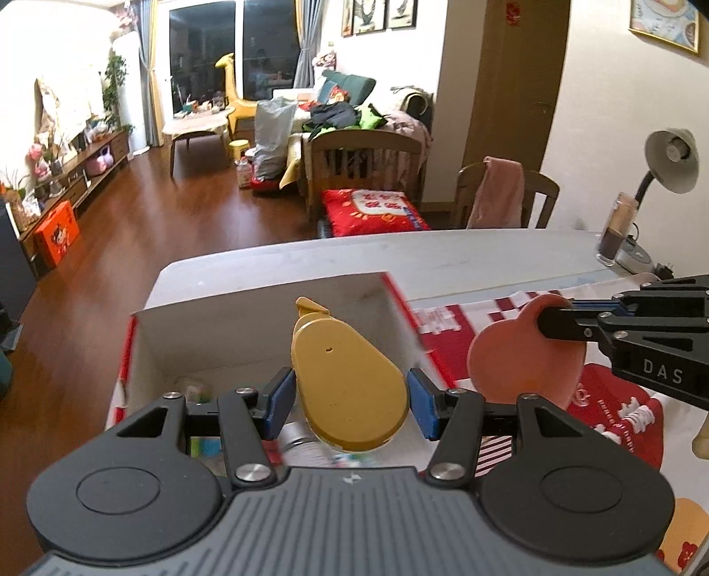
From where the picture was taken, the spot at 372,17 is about 231.0 cm away.
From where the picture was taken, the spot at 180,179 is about 268.7 cm away.
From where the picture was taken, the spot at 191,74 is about 334.9 cm away.
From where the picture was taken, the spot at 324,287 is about 34.7 cm away.
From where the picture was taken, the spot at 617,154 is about 77.6 cm away.
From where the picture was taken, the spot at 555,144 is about 104.2 cm away.
